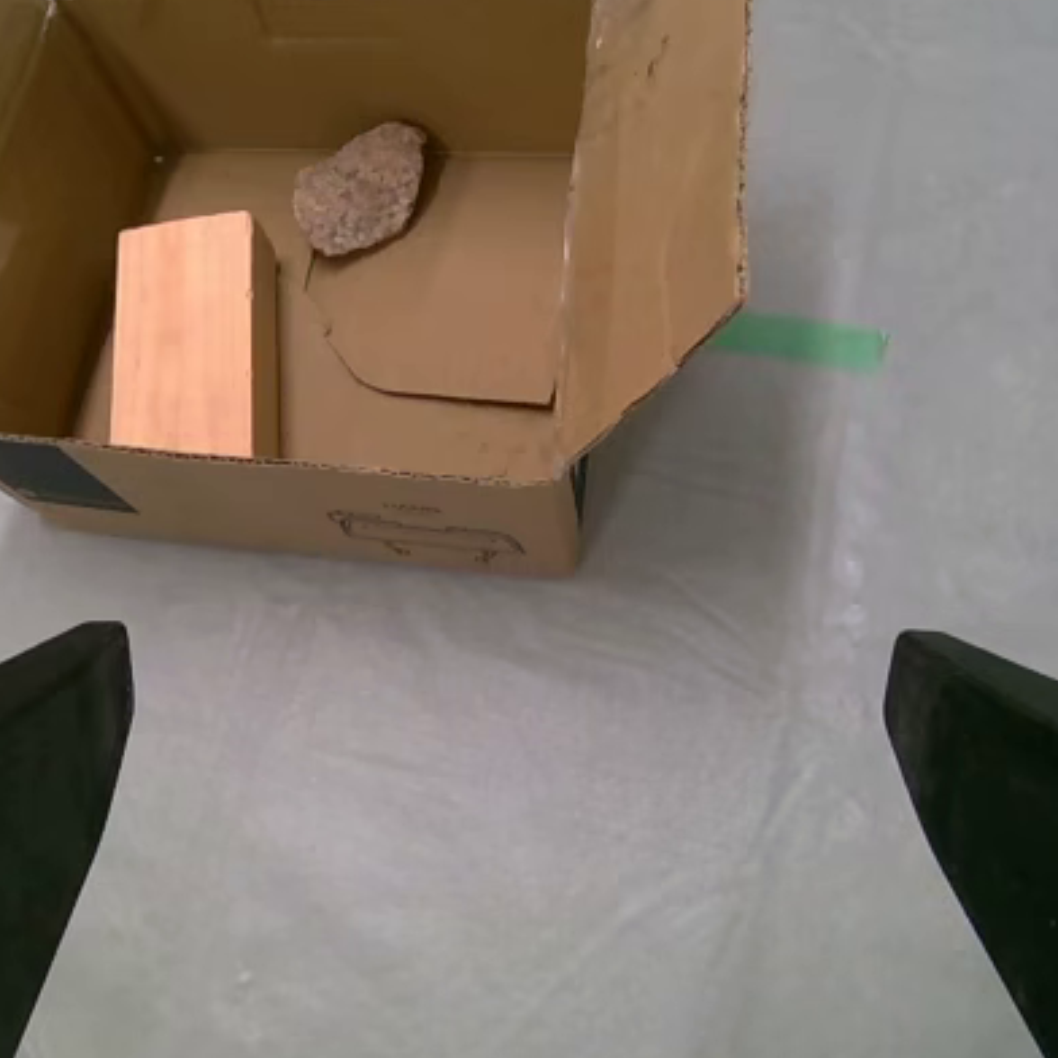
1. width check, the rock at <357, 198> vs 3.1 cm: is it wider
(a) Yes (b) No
a
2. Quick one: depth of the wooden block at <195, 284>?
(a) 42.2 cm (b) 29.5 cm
a
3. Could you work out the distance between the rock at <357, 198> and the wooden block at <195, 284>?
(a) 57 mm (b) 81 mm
b
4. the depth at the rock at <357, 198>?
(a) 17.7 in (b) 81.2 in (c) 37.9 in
a
